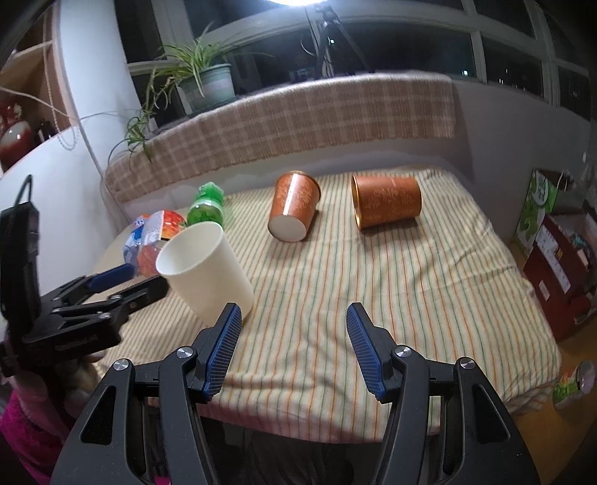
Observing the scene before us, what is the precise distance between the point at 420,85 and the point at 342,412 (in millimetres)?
492

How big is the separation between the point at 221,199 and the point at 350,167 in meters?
0.266

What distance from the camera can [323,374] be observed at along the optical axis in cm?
17.0

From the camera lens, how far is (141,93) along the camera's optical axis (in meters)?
0.634

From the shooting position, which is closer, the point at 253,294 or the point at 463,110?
the point at 253,294

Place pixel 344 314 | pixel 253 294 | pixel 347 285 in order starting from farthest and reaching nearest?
pixel 253 294 → pixel 347 285 → pixel 344 314

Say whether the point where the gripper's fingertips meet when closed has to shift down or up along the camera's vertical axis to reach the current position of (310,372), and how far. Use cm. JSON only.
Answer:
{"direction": "down", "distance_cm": 6.9}

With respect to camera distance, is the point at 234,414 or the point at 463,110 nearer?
the point at 234,414

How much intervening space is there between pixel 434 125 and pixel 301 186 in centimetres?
30.5

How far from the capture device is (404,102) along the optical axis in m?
0.326

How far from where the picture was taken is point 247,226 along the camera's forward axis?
0.372 metres

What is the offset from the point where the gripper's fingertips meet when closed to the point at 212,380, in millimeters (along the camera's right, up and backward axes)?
(-30, -10, 62)

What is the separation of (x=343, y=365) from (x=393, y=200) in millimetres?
188

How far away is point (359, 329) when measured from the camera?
0.094 meters

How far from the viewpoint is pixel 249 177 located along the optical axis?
48.6cm

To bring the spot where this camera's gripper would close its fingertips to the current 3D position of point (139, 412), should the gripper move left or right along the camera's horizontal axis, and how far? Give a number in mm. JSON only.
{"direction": "left", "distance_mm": 55}

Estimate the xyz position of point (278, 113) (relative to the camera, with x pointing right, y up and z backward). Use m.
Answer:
(-0.030, 0.254, -0.379)

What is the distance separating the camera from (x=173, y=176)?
19.51 inches

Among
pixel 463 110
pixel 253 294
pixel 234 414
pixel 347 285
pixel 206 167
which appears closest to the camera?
pixel 234 414

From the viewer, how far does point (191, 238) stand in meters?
0.220

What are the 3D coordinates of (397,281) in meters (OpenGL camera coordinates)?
(0.106, -0.034, -0.219)

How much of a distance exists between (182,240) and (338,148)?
1.129 feet

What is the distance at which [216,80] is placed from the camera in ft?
1.408

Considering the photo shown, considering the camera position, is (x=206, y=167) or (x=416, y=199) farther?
(x=206, y=167)

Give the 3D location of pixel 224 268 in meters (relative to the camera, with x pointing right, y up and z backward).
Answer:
(-0.061, -0.018, -0.195)

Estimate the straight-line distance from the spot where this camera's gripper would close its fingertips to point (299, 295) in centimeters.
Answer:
11.4

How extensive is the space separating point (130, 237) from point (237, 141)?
28.1cm
